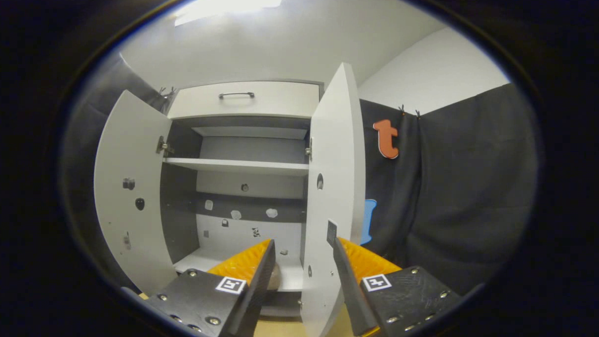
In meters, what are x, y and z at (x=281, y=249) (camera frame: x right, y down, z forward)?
(-0.085, 0.428, 0.654)

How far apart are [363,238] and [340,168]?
77.9 cm

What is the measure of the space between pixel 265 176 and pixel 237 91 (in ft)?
1.41

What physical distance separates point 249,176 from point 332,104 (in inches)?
21.78

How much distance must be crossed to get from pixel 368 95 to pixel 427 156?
195.6 cm

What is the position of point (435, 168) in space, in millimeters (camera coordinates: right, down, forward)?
(810, -10, 707)

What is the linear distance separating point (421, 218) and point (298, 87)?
98.9cm

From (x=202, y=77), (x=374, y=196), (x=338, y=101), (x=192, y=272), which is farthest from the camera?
(x=202, y=77)

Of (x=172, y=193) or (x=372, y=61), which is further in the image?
(x=372, y=61)

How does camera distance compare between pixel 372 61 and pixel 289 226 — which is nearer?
pixel 289 226

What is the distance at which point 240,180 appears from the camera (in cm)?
69.7

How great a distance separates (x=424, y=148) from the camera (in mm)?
809

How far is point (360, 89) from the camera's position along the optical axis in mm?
2521

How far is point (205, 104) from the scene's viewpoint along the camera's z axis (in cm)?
42.2

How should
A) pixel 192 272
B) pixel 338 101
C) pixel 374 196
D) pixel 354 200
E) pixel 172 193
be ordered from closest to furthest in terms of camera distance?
pixel 192 272 < pixel 354 200 < pixel 338 101 < pixel 172 193 < pixel 374 196

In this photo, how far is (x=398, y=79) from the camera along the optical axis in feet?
5.05

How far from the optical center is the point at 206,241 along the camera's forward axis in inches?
24.13

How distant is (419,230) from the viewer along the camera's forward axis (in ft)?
2.25

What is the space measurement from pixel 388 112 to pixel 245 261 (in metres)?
1.24

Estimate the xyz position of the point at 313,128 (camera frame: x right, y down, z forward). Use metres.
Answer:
(0.037, -0.124, 0.419)

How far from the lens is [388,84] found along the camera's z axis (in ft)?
5.70

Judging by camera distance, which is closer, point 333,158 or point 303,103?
point 333,158

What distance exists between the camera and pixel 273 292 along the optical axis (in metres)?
0.39
